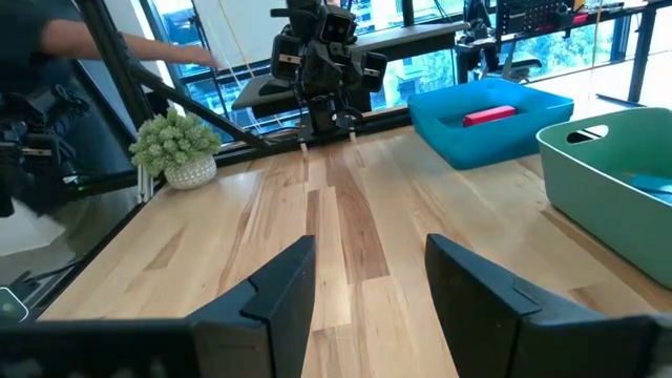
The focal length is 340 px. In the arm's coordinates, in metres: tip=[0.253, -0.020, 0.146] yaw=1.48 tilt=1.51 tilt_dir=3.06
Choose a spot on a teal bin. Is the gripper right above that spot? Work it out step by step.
Teal bin: pixel (624, 158)
Going straight down, the gripper lands: below the image
Error right in the image ≈ 0.296 m
Error up in the image ≈ 0.277 m
Image right, in the arm's axes = (cos(yaw), sin(yaw)) = (cos(1.48), sin(1.48)) = (0.091, 0.996)
Image up, in the arm's axes = (-sin(yaw), cos(yaw)) = (-0.996, 0.091)
Move = error right · image right + error up · image up = 0.296 · (0.091, 0.996) + 0.277 · (-0.996, 0.091) = (-0.249, 0.320) m
Target = tip + move = (0.253, -0.020) + (-0.249, 0.320) = (0.004, 0.300) m
Length of the move = √((-0.249)² + 0.320²) = 0.405 m
Lined up (within 0.02 m)? 0.405 ≥ 0.02, so no
